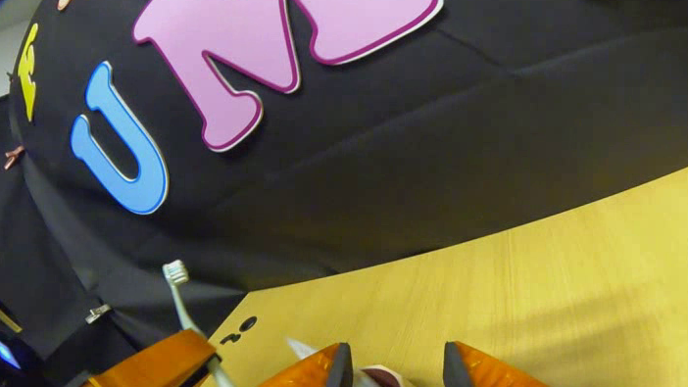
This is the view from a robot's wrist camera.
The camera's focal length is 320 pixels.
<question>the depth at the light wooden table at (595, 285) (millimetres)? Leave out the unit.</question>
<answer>219</answer>
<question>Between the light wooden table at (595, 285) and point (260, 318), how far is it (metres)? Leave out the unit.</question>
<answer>0.639</answer>
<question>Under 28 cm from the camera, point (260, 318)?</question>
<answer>nope</answer>
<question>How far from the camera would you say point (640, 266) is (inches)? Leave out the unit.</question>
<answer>7.6</answer>
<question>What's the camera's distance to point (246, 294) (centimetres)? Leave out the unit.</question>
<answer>81.9</answer>
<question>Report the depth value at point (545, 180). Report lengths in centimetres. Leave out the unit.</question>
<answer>32.2</answer>
